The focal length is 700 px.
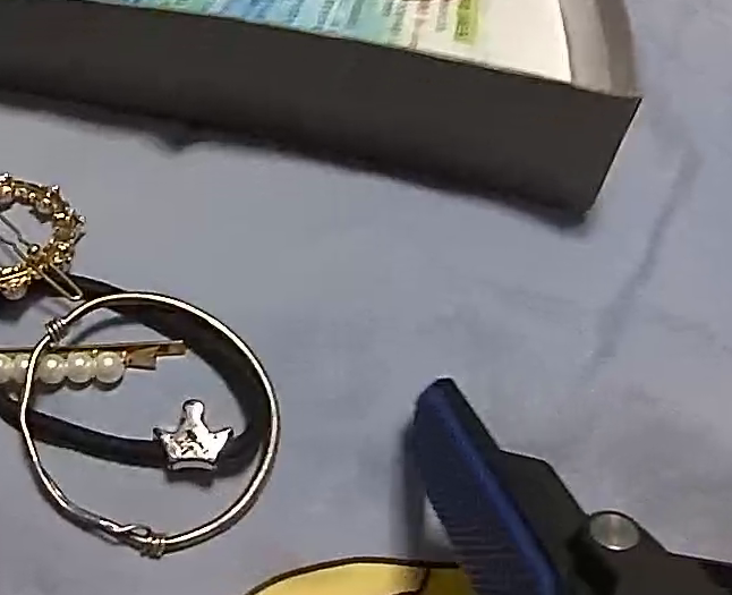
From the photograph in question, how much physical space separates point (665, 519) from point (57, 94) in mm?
186

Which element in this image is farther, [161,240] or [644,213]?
[644,213]

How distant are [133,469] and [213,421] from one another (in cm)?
1.7

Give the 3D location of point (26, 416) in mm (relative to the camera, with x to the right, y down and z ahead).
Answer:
(-61, 23, 117)

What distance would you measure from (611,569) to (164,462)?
0.260 ft

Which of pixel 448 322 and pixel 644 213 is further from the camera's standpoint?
pixel 644 213

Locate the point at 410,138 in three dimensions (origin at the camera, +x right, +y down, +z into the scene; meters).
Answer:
(0.012, -0.038, 0.168)

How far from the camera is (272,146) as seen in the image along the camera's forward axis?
0.570 ft

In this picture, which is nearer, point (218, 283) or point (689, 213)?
point (218, 283)

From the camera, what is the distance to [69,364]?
0.122 metres

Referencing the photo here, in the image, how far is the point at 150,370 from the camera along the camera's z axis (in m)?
0.128

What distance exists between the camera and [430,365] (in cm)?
14.0

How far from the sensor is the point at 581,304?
156 mm

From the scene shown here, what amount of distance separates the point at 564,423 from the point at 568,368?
0.013 metres

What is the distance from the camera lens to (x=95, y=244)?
14.7cm

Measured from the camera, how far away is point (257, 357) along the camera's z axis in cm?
13.5

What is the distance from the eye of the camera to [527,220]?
0.560 ft
